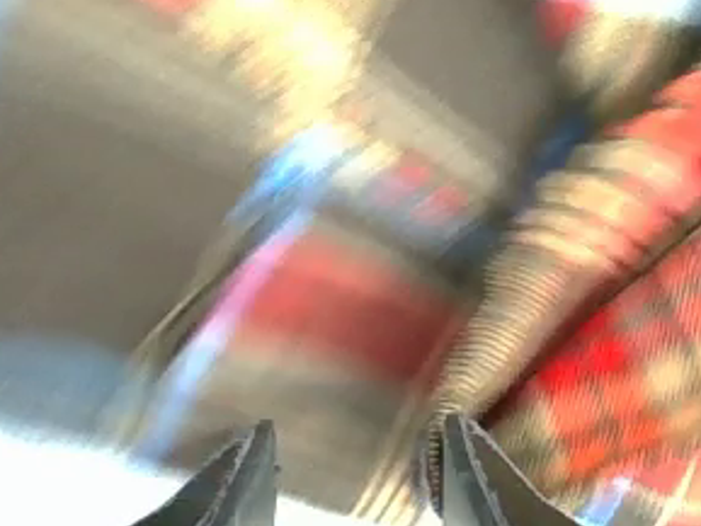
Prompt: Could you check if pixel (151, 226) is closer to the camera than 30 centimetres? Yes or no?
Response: yes

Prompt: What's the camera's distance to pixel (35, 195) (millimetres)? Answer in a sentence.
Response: The distance between the lens and pixel (35, 195) is 132 millimetres.

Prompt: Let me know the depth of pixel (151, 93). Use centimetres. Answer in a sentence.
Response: Pixel (151, 93) appears at a camera distance of 13.3 centimetres.

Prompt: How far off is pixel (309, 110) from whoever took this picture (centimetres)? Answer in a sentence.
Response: The camera is separated from pixel (309, 110) by 14.4 centimetres.

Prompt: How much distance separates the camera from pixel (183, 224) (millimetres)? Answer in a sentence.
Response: Pixel (183, 224) has a depth from the camera of 143 millimetres.

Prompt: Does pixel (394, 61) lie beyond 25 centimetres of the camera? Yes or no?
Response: no

